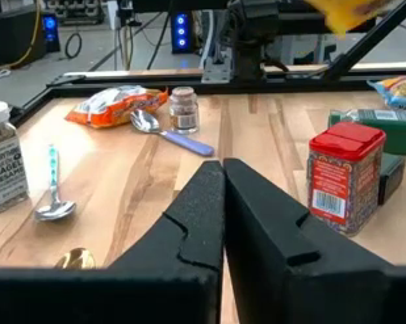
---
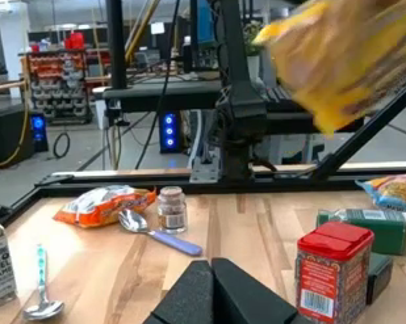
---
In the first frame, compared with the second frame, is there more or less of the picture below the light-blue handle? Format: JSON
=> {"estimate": "more"}
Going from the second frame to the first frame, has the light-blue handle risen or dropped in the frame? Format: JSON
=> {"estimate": "risen"}
